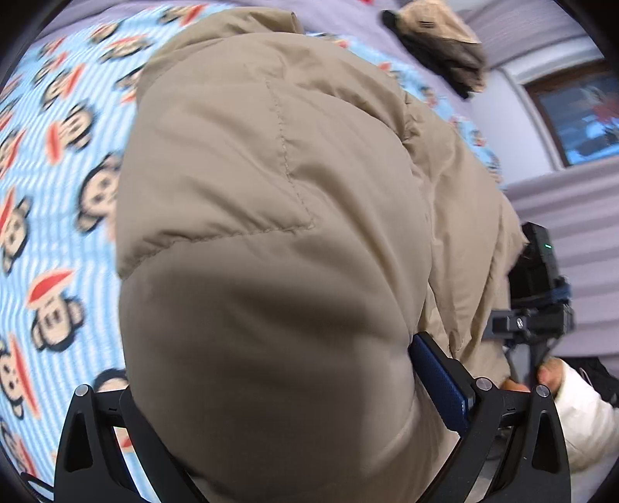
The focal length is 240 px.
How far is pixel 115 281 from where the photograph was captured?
147 mm

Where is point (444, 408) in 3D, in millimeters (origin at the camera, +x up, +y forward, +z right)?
(-53, 67, 49)

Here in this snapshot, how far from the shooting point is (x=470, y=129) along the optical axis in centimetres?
54.8

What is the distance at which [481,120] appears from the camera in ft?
2.44

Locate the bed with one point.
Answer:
(50, 194)

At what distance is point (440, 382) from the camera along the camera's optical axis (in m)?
0.07

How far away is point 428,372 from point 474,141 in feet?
2.60

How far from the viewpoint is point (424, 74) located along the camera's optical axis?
493mm

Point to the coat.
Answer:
(271,232)

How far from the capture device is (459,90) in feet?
1.93

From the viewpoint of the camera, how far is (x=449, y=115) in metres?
0.49

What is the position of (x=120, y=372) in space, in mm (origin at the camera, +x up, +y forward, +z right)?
(-86, 132, -153)

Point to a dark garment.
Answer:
[437, 46]

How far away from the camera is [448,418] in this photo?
62 millimetres

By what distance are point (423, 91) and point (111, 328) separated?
701 millimetres

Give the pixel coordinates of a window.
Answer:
(580, 116)
